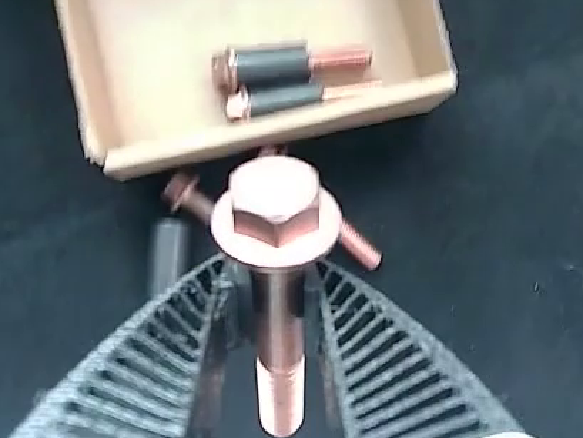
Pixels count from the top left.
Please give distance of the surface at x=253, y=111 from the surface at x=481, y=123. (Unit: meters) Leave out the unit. 0.113
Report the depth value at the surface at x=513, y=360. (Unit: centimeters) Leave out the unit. 29.8
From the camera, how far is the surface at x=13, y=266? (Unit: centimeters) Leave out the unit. 27.9
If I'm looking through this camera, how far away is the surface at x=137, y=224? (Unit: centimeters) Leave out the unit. 28.9
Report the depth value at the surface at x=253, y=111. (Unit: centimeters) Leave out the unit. 27.9
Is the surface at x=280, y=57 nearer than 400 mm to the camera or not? Yes.
